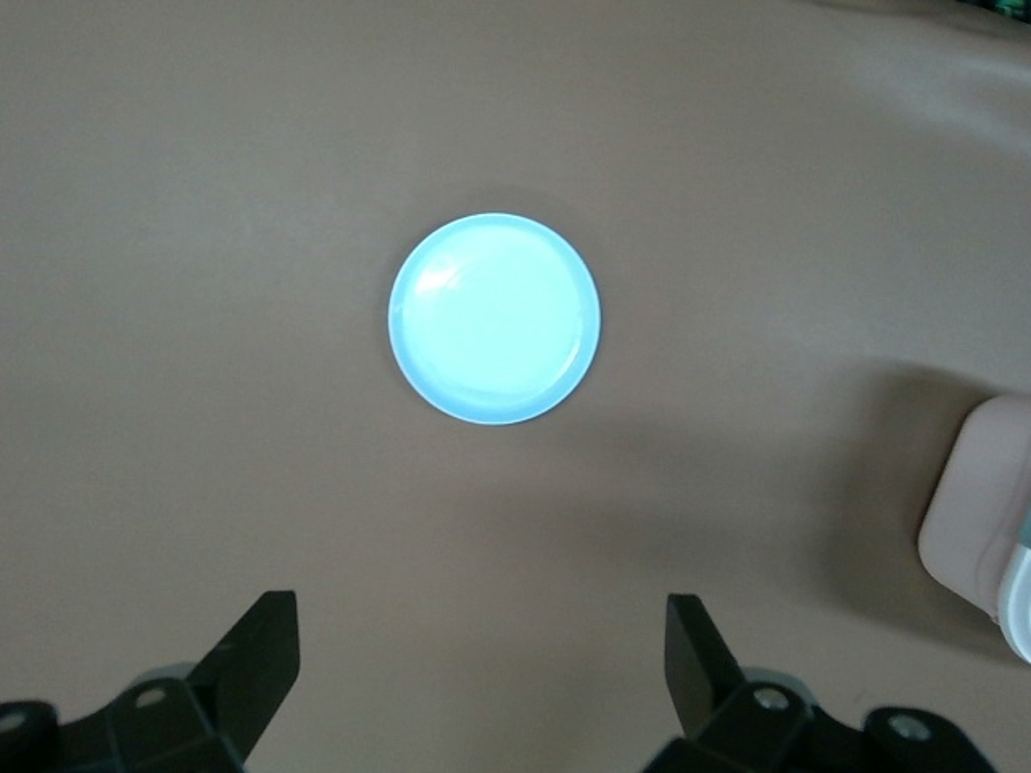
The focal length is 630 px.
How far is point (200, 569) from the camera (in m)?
0.58
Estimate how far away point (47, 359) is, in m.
0.55
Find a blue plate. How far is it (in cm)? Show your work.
Pixel: (495, 318)
Endpoints: (389, 318), (601, 318)
Apparent span = 601 - 389 = 212 px
Actual span: about 18.9 cm
Depth = focal length * actual span / apparent span = 630 * 18.9 / 212 = 56.2 cm
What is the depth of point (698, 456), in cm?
59.5
